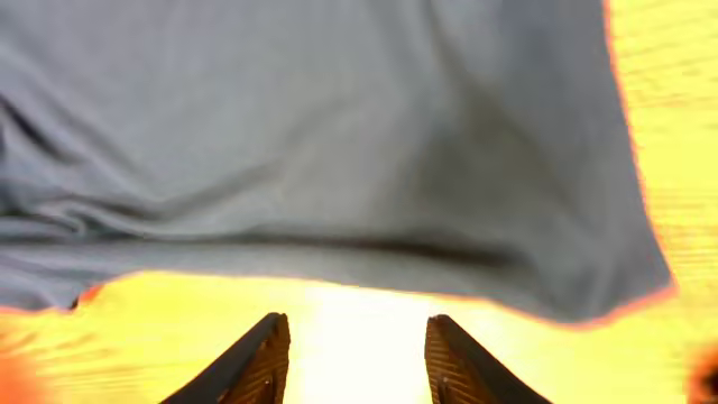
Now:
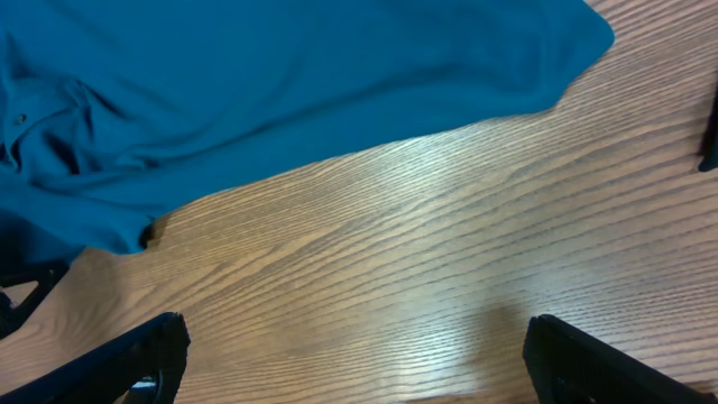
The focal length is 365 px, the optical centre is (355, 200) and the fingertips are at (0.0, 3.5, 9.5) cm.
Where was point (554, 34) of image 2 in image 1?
[612, 262]
